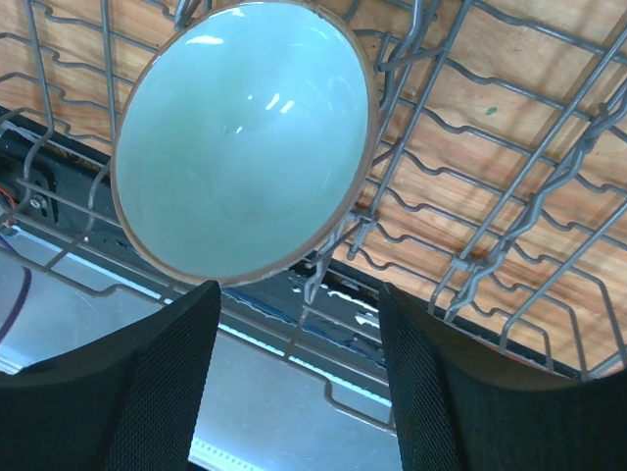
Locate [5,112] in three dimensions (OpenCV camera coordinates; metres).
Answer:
(-0.258, -0.103, 0.349)

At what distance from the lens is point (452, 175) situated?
25.4 cm

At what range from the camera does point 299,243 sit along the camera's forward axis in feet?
0.576

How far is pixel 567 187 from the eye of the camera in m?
0.242

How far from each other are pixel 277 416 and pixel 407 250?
1.069ft

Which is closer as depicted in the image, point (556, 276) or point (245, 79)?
point (245, 79)

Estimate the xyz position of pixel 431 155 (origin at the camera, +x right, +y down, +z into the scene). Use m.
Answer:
(0.072, -0.049, 0.256)

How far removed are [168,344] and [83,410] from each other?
35 millimetres

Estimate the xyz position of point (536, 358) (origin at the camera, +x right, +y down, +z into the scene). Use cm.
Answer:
(17.9, 9.8, 33.6)

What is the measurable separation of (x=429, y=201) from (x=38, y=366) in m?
0.243

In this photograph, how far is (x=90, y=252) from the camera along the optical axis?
43.2 cm

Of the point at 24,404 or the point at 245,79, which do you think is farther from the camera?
the point at 245,79

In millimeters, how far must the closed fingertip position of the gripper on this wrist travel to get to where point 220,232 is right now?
60

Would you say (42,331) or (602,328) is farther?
(42,331)

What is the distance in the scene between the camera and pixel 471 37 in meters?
0.211

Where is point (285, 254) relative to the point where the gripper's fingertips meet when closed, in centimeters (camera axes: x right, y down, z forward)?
(-0.6, -1.1, 2.7)

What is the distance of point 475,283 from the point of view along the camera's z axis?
0.977ft

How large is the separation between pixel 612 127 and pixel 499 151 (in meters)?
0.055

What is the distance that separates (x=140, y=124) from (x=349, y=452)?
1.580ft

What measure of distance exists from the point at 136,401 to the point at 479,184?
22.8cm

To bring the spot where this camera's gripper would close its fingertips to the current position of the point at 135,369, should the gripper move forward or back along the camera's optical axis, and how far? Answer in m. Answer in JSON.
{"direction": "back", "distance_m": 0.070}

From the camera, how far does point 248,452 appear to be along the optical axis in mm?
630

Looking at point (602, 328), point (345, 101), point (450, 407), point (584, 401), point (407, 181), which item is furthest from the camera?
point (602, 328)

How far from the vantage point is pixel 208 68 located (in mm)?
179

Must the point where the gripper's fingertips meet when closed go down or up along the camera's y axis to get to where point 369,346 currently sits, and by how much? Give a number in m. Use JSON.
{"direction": "down", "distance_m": 0.085}

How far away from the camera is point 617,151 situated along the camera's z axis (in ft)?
0.727

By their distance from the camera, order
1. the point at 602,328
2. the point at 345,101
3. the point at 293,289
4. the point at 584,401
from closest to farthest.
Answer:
the point at 584,401 → the point at 345,101 → the point at 602,328 → the point at 293,289
